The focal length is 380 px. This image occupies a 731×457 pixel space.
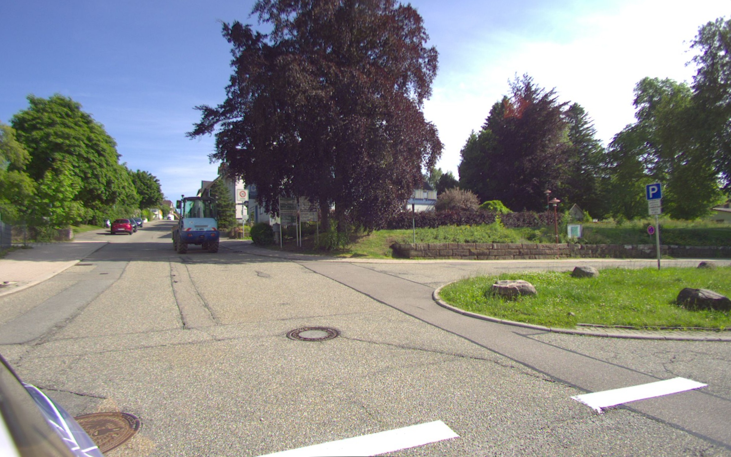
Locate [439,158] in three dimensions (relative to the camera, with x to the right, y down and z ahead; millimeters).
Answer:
(4426, -3717, 21178)

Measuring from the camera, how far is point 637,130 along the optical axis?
194ft

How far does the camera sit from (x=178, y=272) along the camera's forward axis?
1120cm

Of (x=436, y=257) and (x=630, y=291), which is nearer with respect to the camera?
(x=630, y=291)

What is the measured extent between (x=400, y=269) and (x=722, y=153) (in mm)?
32888

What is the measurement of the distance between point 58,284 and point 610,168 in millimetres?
71670

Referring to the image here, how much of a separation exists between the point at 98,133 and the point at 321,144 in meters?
26.4

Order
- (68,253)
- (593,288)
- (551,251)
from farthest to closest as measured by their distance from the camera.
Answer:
1. (551,251)
2. (68,253)
3. (593,288)

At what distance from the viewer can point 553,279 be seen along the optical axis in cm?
962

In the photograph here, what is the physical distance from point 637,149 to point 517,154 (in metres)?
16.8

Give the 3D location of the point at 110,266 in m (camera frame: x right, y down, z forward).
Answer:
(-7.84, 1.21, 11.93)

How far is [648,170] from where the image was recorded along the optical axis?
59.1 meters

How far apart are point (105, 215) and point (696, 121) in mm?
69614

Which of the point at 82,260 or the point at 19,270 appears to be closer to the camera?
the point at 19,270

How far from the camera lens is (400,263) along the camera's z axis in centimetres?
1495

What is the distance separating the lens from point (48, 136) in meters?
29.2

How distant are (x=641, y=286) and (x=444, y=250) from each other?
10.9 meters

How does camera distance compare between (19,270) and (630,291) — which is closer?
(630,291)

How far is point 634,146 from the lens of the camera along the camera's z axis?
56.7 m

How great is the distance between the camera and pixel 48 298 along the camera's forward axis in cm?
737

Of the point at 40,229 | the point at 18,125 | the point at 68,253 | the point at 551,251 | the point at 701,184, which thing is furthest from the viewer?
the point at 701,184

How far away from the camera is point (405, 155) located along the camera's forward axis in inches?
653

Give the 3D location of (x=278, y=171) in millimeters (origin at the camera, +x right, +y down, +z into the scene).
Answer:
(-4425, -2924, 20653)
